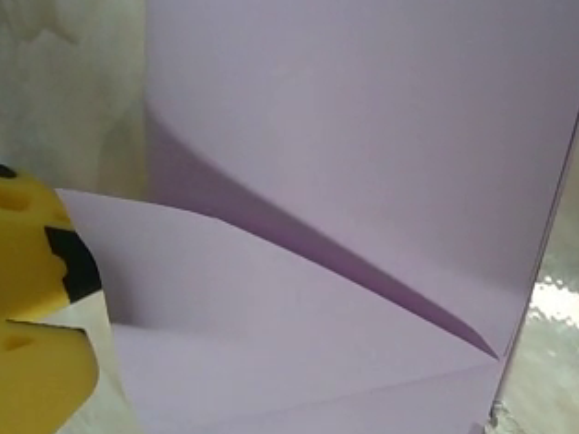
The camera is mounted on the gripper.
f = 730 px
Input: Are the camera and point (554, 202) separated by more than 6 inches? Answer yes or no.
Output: no
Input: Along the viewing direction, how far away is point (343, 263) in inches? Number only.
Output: 5.3
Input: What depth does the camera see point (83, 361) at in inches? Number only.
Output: 6.3
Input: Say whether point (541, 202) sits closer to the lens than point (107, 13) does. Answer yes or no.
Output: yes
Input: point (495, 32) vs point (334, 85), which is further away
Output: point (334, 85)
